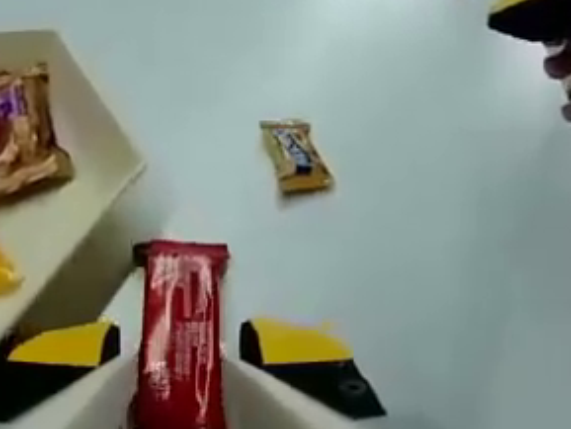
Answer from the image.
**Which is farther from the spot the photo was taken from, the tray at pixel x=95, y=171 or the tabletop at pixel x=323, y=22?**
the tabletop

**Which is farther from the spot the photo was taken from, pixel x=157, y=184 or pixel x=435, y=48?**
pixel x=435, y=48

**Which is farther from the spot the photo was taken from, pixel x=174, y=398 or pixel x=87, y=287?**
pixel x=87, y=287

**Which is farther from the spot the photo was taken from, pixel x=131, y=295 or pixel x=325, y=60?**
pixel x=325, y=60

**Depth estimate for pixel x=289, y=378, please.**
around 85 millimetres

